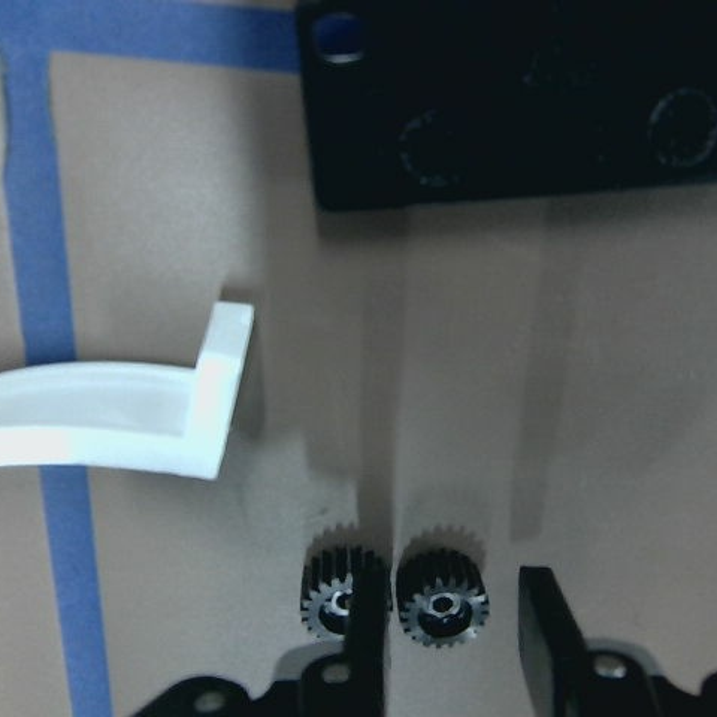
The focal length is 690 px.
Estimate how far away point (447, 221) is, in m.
0.137
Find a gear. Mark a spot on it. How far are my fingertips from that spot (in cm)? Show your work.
Where the fingertips would meet: pixel (453, 609), depth ≈ 16.0 cm
Gear: pixel (441, 590), depth ≈ 16.1 cm
Forward = object depth - fingertip depth = 16.1 - 16.0 = 0.1 cm
Right of the fingertips ≈ -0.3 cm
Down from the fingertips ≈ -0.4 cm
Distance = sqrt(forward^2 + right^2 + down^2) = sqrt(0.1^2 + (-0.3)^2 + (-0.4)^2) = 0.5 cm
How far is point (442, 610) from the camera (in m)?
0.167
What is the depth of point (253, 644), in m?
0.175
